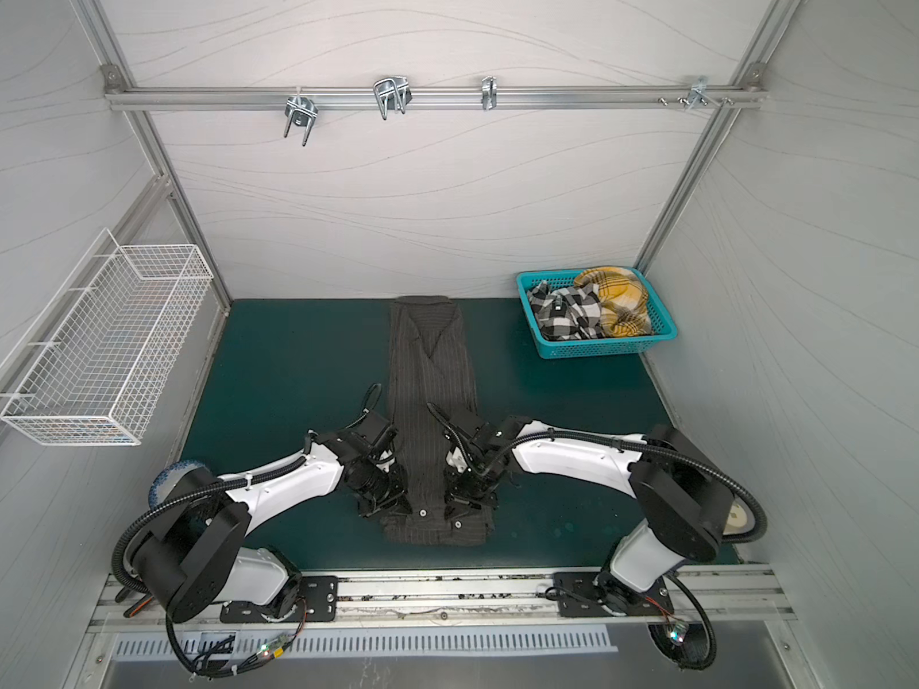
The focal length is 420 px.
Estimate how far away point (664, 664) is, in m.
0.694
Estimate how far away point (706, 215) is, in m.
0.951
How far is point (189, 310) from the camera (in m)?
0.753
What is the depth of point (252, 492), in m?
0.482
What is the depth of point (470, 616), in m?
0.739
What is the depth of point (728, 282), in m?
0.884
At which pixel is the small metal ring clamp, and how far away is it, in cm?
(490, 99), 80.3 cm
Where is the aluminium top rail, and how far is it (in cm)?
(652, 96), 82.0 cm
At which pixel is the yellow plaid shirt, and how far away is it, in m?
(625, 309), 1.082 m
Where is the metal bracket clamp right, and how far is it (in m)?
(699, 92), 0.786 m
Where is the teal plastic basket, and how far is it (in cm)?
(663, 328), 106.7 cm
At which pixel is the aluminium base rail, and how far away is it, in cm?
(398, 599), 76.3 cm
